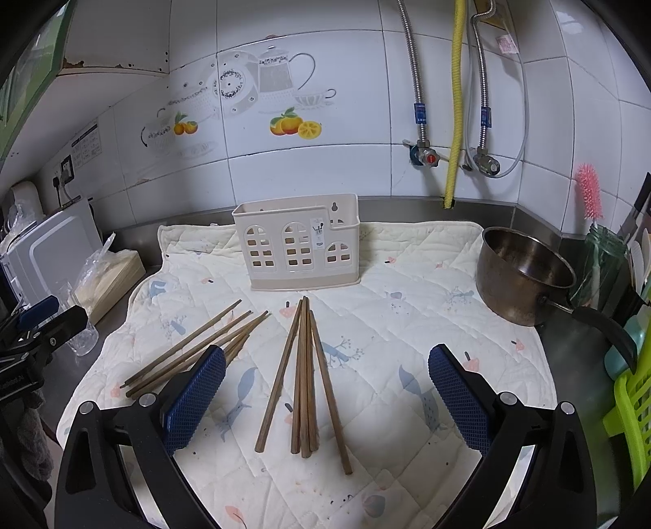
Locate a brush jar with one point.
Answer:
(598, 252)

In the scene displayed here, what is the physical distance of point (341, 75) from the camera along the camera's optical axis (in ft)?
1.170

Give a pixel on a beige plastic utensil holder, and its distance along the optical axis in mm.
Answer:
[299,242], 379 mm

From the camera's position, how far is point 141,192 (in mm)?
493

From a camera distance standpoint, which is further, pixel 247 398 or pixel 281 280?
pixel 281 280

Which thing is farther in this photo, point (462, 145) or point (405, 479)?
point (462, 145)

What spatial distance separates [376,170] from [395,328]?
310mm

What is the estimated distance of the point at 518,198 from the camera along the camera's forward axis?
0.445 metres

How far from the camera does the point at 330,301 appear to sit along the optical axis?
39.6cm

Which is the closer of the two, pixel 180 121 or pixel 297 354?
pixel 297 354

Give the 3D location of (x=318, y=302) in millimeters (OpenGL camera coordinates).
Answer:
(-10, -40, -393)

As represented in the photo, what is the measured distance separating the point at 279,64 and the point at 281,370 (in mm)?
521

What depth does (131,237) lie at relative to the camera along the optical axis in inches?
21.01

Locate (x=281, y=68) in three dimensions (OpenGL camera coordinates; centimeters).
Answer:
(-8.2, 39.7, -35.0)

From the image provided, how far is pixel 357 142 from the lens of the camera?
43.1cm

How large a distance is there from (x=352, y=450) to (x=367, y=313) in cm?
20.3

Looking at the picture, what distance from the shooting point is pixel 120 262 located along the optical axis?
47.7 cm

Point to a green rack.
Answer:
(631, 411)

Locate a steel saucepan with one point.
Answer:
[525, 273]

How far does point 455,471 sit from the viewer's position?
0.513 ft

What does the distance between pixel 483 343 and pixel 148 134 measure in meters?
0.774
